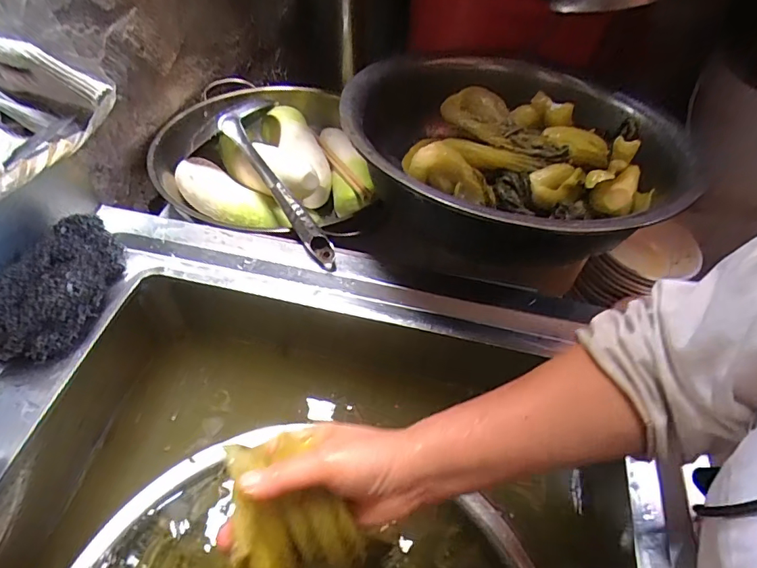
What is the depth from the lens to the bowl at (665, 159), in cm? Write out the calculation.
Opposite edges: (348, 138), (698, 159)
True span across the view ≈ 39.4 cm
Apparent span = √((698 − 348)² + (159 − 138)²) = 351 px
Focal length ≈ 480 px
Distance from the camera = focal length × true span ÷ apparent span = 480 × 39.4 ÷ 351 = 53.9 cm
